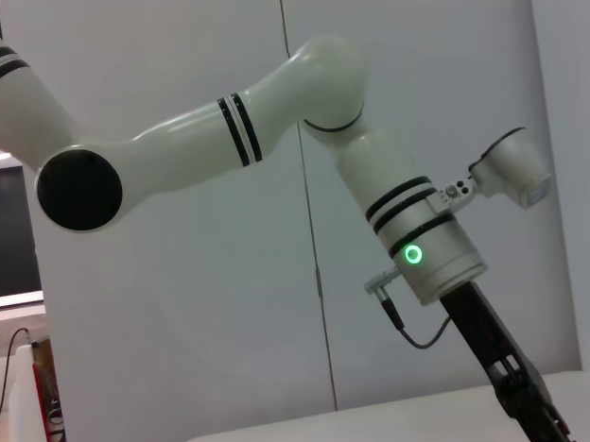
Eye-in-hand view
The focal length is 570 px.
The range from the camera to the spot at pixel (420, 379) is 86.8 cm.
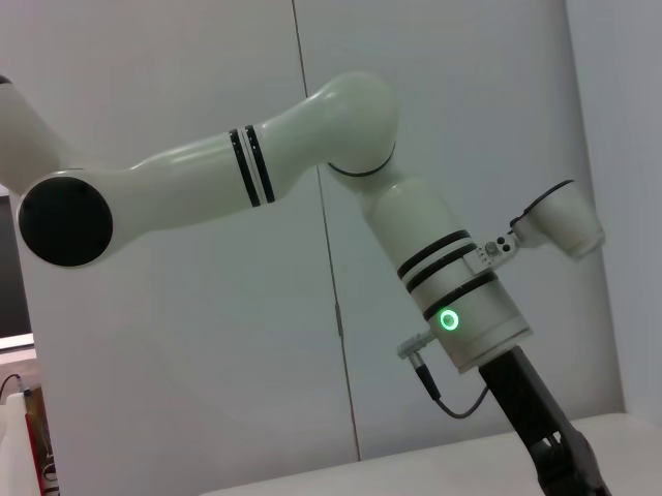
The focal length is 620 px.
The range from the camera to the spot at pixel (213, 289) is 82.0 cm.
